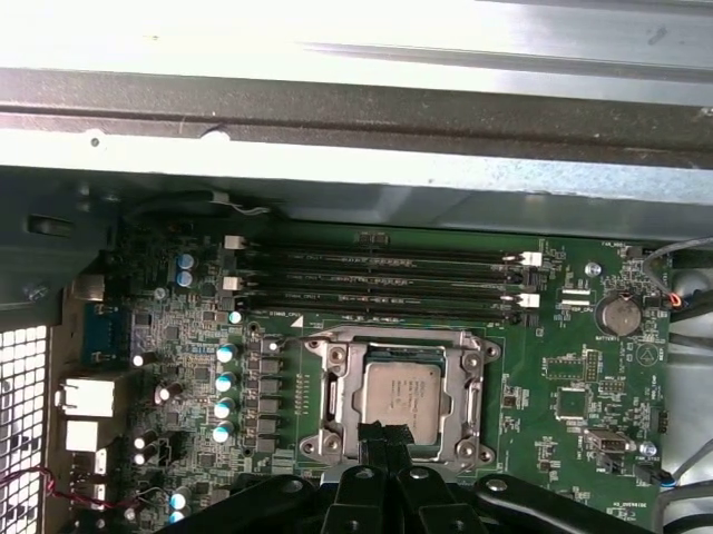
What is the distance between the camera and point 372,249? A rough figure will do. 232mm or so.
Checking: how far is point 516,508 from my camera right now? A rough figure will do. The camera is 98mm from point 516,508.
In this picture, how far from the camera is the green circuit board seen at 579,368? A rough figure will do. Depth: 234mm.
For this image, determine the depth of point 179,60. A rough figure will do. 256mm, roughly.
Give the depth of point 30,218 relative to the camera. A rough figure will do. Close to 143mm.
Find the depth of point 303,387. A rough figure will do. 232mm or so.
